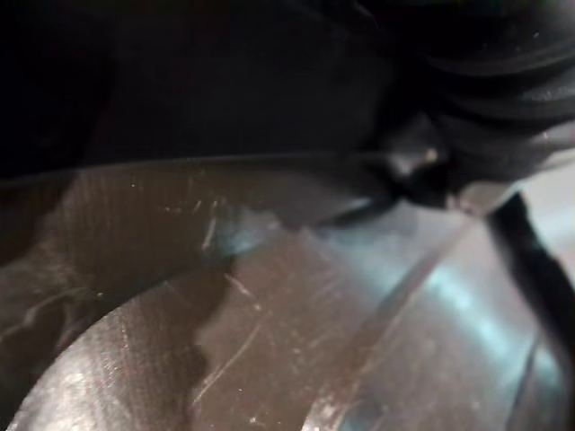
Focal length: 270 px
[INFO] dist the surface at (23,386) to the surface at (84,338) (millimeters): 15
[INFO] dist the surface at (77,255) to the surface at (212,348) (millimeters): 48
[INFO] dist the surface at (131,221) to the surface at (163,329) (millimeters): 35
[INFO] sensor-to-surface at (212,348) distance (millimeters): 89
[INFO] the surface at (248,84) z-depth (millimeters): 88
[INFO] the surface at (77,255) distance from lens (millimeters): 78
